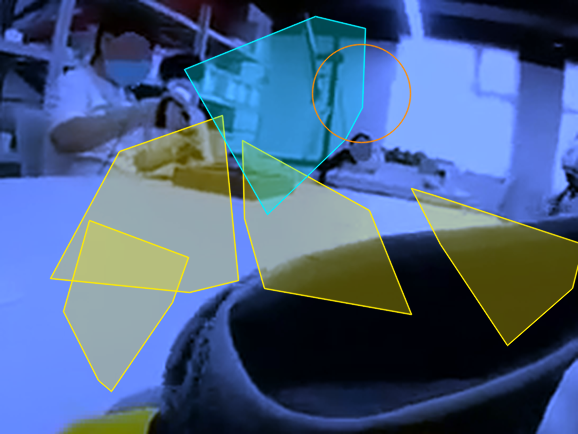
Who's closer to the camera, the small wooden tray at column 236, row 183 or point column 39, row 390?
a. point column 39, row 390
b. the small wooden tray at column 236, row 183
a.
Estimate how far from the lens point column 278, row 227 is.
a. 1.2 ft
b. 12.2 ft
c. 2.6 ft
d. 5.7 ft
c.
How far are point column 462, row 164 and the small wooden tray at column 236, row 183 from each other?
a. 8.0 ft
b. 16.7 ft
b.
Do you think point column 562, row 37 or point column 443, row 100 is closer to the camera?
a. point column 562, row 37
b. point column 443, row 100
a.
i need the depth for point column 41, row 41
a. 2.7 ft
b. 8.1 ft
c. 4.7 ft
b.
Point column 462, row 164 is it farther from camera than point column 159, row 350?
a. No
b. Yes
b.
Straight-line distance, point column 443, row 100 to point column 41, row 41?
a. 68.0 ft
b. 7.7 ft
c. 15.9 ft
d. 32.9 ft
c.
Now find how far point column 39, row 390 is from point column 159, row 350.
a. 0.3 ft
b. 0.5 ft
a.
